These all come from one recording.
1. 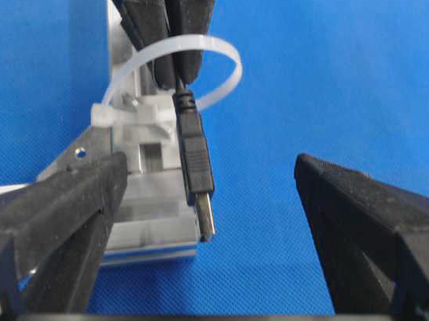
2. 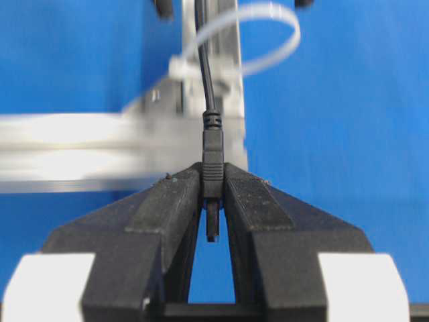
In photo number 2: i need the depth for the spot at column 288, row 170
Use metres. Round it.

0.22 meters

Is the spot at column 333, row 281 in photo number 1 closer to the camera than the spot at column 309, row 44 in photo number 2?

Yes

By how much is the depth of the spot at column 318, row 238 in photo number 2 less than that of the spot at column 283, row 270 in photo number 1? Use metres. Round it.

0.13 meters

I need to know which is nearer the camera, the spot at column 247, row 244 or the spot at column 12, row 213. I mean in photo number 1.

The spot at column 12, row 213

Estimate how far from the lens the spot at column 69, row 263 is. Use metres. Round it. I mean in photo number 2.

0.07 meters

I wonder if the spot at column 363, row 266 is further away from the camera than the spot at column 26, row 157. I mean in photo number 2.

No

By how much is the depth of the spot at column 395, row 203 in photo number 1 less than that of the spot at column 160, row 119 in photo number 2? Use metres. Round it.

0.10 meters

